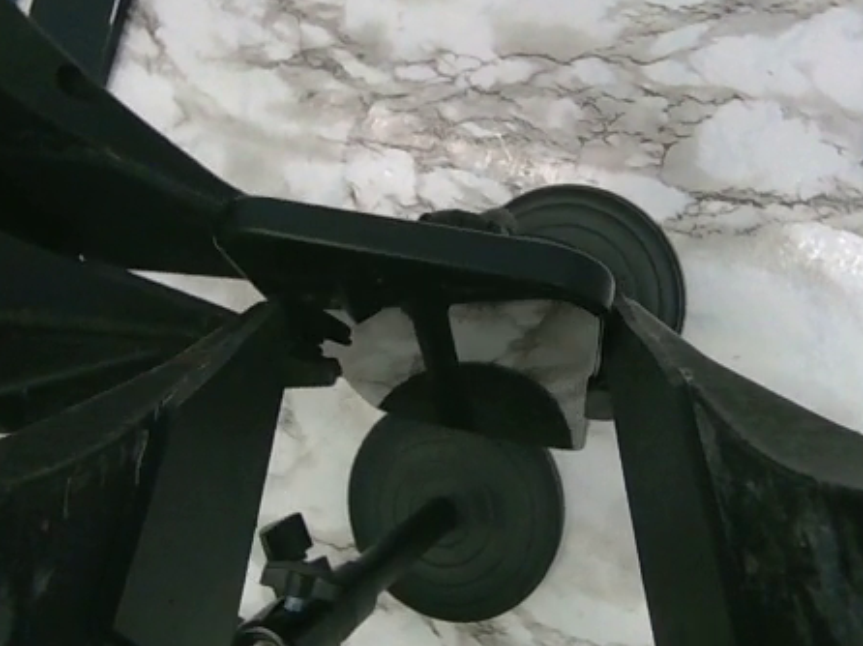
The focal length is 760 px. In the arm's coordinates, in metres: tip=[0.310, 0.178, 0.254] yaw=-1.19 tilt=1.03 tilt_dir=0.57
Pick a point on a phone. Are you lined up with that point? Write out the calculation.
Phone: pixel (80, 0)
Where the gripper would land, going straight down: (444, 317)
Offset right in the picture ≈ -0.321 m
Offset up in the picture ≈ 0.199 m
Picture right, in the arm's axes = (cos(yaw), sin(yaw)) = (cos(-1.19), sin(-1.19)) = (0.372, -0.928)
Picture up, in the arm's axes = (-sin(yaw), cos(yaw)) = (0.928, 0.372)
Move = offset right × picture right + offset up × picture up = -0.321 × (0.372, -0.928) + 0.199 × (0.928, 0.372) = (0.065, 0.372) m
Target = tip + move = (0.310, 0.178) + (0.065, 0.372) = (0.375, 0.550) m
Length of the move = √(0.065² + 0.372²) = 0.378 m
Lined up (within 0.02 m)? 0.378 ≥ 0.02, so no
